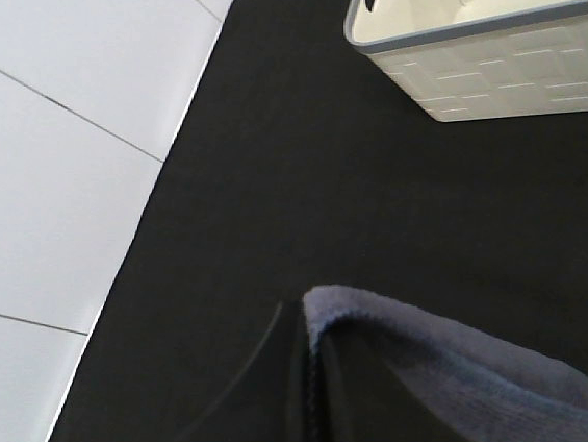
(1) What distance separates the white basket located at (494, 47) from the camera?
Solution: 0.526 meters
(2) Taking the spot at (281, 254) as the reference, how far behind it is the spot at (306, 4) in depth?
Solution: 0.195 meters
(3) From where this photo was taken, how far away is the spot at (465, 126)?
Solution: 0.691 meters
